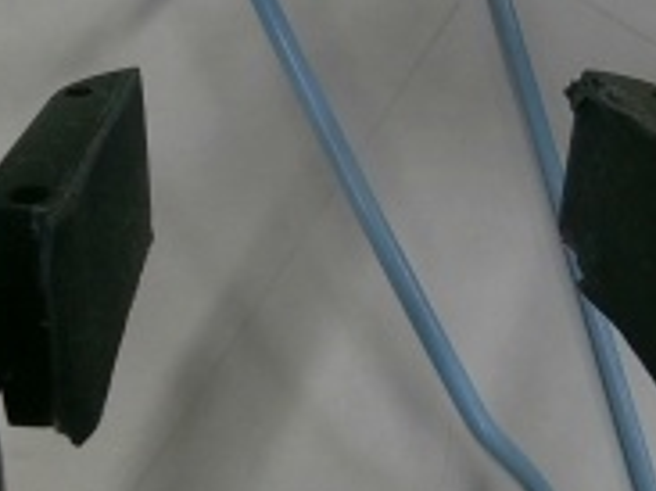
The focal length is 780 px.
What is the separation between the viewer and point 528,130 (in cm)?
18.8

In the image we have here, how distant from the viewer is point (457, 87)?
189 mm

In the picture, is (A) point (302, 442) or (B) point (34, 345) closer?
(B) point (34, 345)

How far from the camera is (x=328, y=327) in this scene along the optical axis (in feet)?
0.529

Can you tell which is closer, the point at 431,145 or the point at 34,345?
the point at 34,345

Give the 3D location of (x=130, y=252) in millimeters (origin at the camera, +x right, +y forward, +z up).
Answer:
(-25, 98, -1)

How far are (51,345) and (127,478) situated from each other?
7.3 centimetres

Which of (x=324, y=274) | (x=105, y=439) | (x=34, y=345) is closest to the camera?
(x=34, y=345)

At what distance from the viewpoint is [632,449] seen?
0.546 feet

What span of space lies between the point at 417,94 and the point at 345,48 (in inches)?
0.81

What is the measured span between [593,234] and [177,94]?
10.1 cm

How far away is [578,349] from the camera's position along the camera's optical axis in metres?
0.172

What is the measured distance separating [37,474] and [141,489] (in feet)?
0.061

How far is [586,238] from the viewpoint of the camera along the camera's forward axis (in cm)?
10.8

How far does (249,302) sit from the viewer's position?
15.9 centimetres

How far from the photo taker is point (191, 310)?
15.6 cm

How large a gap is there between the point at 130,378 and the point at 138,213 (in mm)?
58

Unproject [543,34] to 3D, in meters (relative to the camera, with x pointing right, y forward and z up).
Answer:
(0.056, 0.200, 0.055)

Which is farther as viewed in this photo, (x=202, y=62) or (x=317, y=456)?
(x=202, y=62)

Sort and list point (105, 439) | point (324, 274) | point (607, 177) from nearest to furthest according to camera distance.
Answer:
point (607, 177) → point (105, 439) → point (324, 274)

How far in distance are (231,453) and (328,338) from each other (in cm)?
3.0

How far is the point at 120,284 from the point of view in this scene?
93mm

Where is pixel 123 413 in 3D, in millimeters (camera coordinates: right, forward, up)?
(-38, 147, -31)
